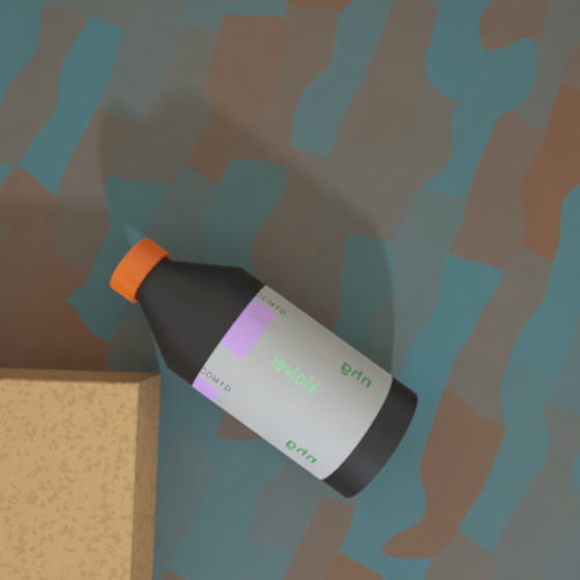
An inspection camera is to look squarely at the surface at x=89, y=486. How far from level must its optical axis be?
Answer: 90 degrees
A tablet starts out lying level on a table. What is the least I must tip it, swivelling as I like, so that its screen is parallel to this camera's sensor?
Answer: 3 degrees
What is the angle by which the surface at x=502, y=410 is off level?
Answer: 0 degrees
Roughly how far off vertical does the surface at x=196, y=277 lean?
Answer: 42 degrees
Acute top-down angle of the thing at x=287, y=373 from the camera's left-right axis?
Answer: 36 degrees
